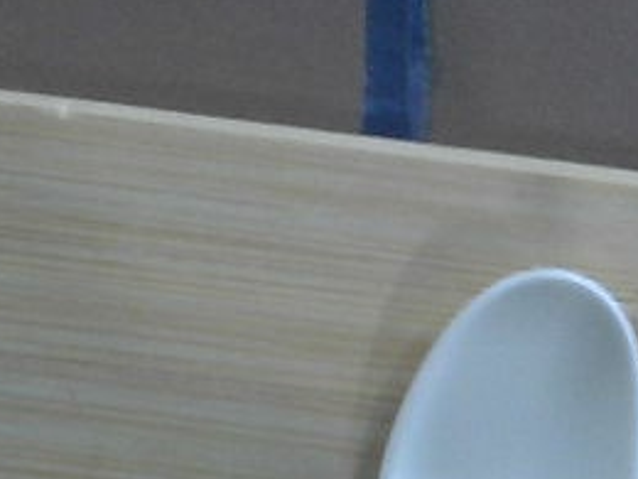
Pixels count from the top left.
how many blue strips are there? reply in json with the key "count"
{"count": 1}
How far does the spot at pixel (62, 160) lie from the point of view of this shot?
The depth of the spot at pixel (62, 160) is 168 mm.
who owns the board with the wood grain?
can't tell from a photo
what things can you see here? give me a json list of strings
["white oval spoon-like object", "light wood-grain board", "blue strip", "grey-brown surface"]
